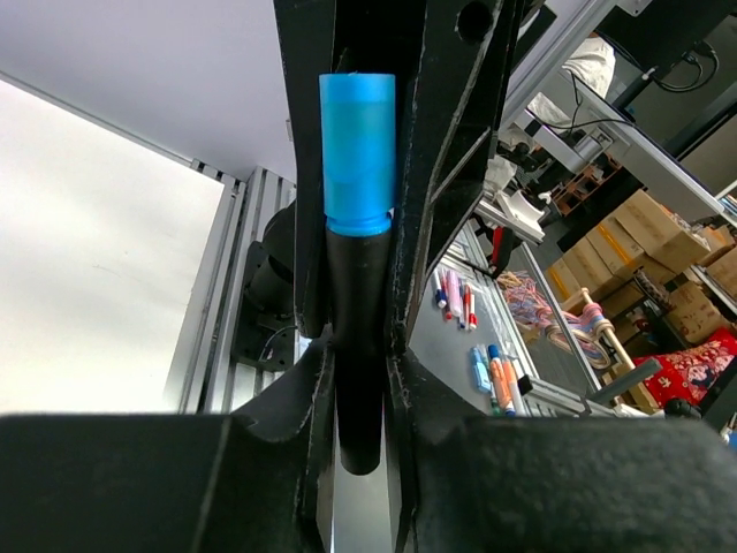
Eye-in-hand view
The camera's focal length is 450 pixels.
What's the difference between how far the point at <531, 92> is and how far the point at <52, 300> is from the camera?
306 mm
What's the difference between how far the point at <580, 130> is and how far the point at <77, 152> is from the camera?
292 mm
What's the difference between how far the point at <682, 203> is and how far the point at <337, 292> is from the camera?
663 mm
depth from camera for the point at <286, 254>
454 mm
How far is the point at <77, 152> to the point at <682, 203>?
932 mm
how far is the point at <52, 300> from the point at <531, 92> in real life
697 mm
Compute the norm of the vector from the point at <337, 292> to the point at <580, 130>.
878 mm
